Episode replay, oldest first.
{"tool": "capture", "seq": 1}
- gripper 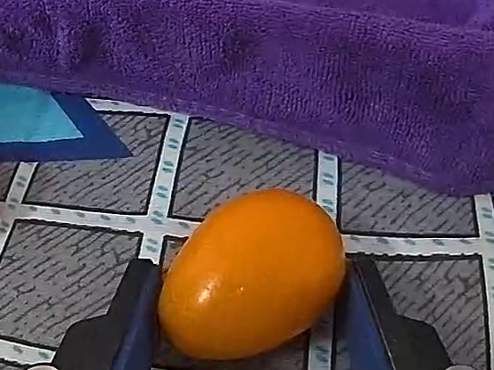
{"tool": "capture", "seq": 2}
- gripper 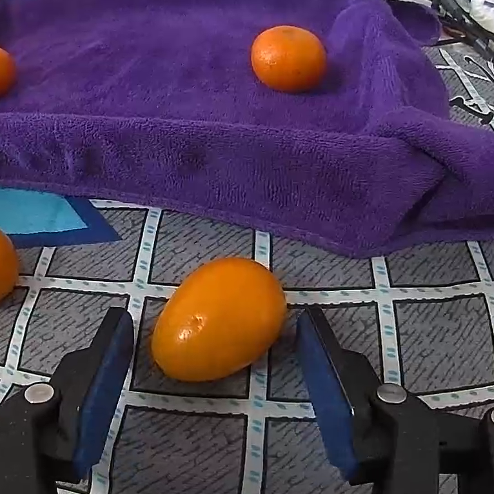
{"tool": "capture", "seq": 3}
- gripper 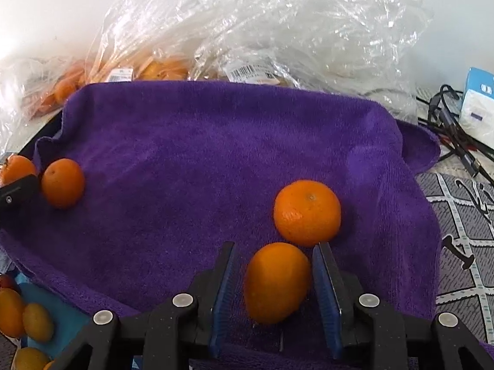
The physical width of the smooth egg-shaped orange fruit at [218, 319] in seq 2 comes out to 1.6 inches.
